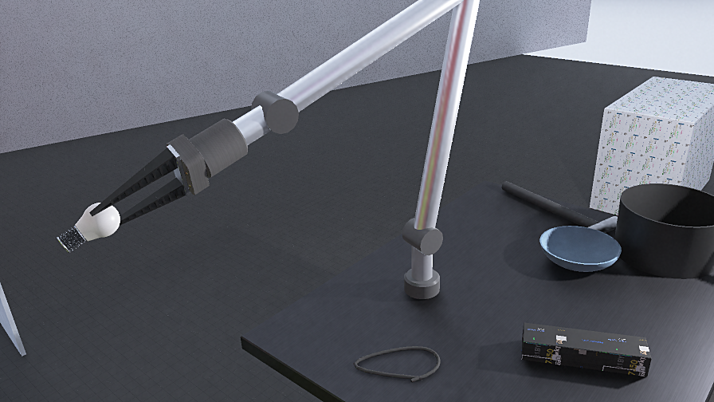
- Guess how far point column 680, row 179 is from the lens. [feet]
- 7.9 ft
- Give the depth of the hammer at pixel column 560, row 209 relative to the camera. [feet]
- 4.5 ft
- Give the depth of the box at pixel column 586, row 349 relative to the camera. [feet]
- 3.0 ft
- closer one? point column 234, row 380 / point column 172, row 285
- Point column 234, row 380
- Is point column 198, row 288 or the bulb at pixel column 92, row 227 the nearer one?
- The bulb at pixel column 92, row 227
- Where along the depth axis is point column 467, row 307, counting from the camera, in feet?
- 3.5 ft
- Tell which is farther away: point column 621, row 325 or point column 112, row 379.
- Point column 112, row 379
